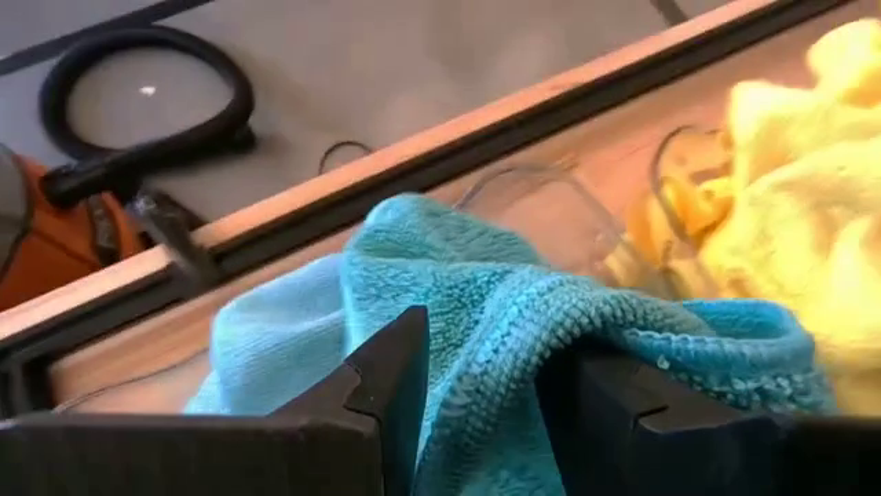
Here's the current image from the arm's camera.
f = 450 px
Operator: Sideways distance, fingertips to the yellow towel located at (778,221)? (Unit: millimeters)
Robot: right: 142
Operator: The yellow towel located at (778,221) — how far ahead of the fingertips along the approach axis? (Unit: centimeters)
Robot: 9.8
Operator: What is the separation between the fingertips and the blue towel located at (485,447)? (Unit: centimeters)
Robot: 2.8
